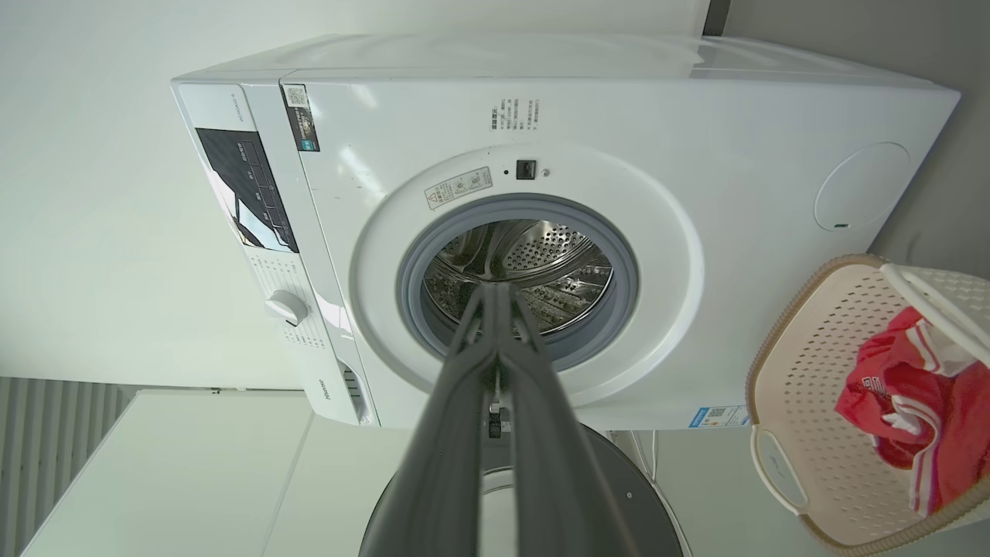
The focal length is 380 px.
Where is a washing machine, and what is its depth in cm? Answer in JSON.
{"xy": [637, 175], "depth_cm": 43.5}
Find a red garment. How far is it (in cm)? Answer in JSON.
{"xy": [916, 393], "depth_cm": 34.5}
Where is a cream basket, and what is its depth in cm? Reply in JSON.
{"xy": [830, 480], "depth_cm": 46.0}
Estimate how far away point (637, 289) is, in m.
0.543
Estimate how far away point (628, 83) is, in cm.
36.5
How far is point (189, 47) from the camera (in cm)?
90.9
